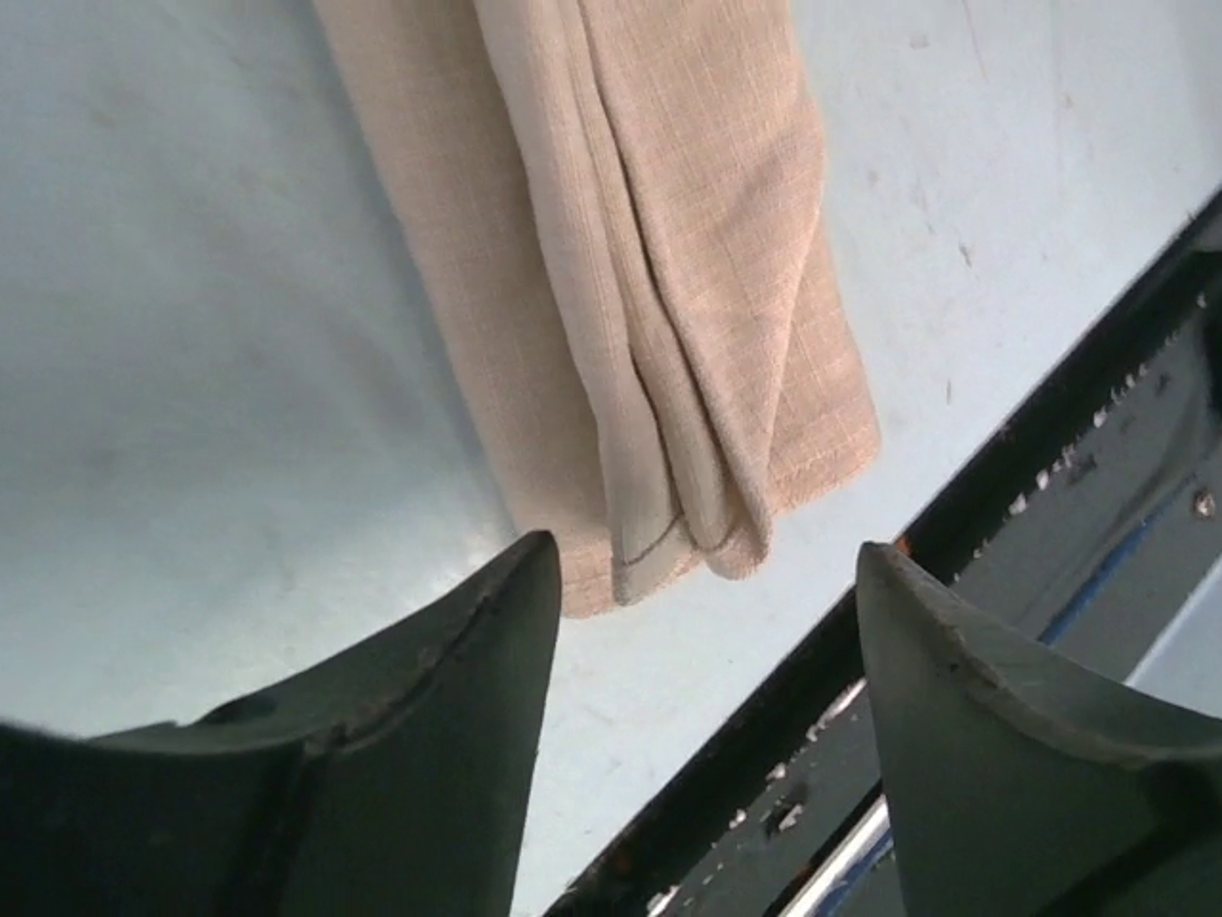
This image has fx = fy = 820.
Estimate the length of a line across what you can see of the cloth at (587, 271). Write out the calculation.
Real span ≈ 8.1 cm
Edge pixels: (437, 313), (821, 208)
Apparent span = √((821 − 437)² + (313 − 208)²) = 398 px
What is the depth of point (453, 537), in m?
0.172
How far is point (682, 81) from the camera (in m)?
0.155
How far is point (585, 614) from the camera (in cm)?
19.0
